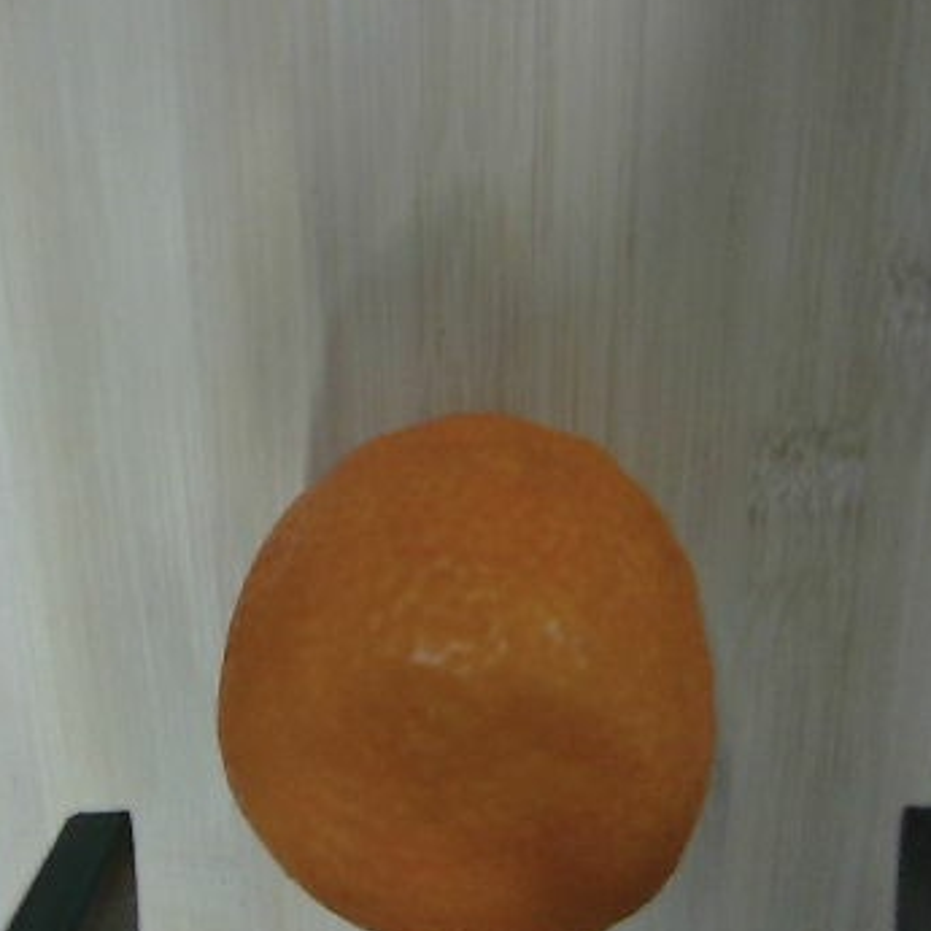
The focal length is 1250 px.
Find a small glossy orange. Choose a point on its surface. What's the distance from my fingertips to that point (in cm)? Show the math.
Where the fingertips would meet: at (506, 841), depth: about 16.0 cm
Small glossy orange: at (468, 681), depth: about 13.0 cm
Ahead = object depth - fingertip depth = 13.0 - 16.0 = -3.0 cm
Right of the fingertips: about -0.6 cm
Down from the fingertips: about -2.8 cm
Distance = sqrt(ahead^2 + right^2 + down^2) = sqrt((-3.0)^2 + (-0.6)^2 + (-2.8)^2) = 4.1 cm
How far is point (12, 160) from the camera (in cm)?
16.6
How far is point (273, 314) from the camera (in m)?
0.173
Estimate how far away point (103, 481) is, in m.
0.184
